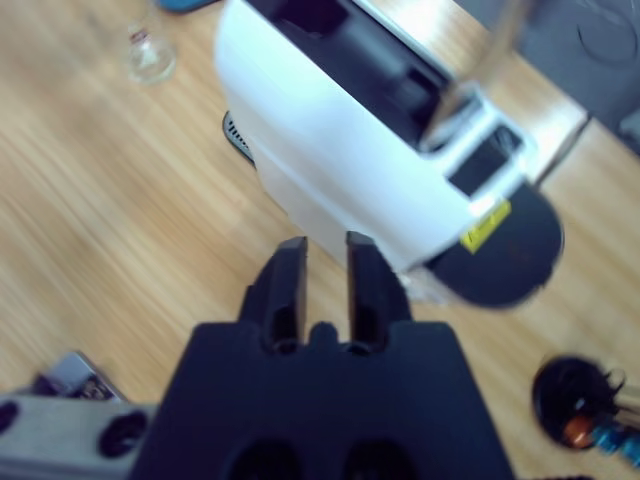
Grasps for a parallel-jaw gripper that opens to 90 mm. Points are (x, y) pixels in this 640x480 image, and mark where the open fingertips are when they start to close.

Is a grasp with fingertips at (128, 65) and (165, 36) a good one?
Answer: Yes

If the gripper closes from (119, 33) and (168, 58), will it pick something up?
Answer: Yes

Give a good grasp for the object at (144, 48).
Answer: [[117, 45], [173, 56]]

